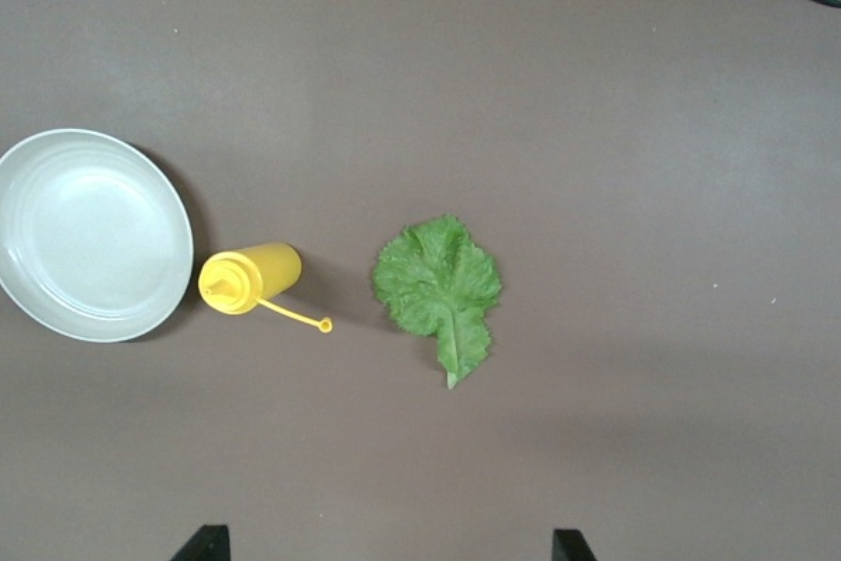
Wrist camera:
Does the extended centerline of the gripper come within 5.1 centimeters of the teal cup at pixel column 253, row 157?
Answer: I'd need a view that shows the teal cup, and this one doesn't.
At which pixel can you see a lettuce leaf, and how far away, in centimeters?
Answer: column 439, row 288, 53 centimeters
